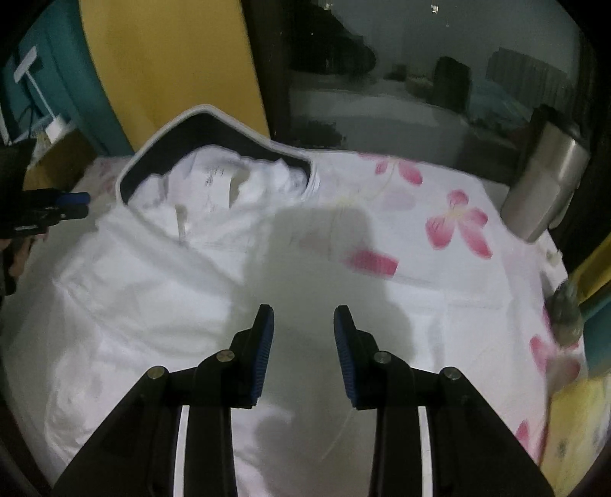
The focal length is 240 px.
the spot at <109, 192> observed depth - 32 centimetres
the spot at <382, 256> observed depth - 20 centimetres
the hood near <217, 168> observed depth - 26 centimetres
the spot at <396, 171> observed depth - 28 centimetres
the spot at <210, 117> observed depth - 22 centimetres
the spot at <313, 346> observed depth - 16 centimetres
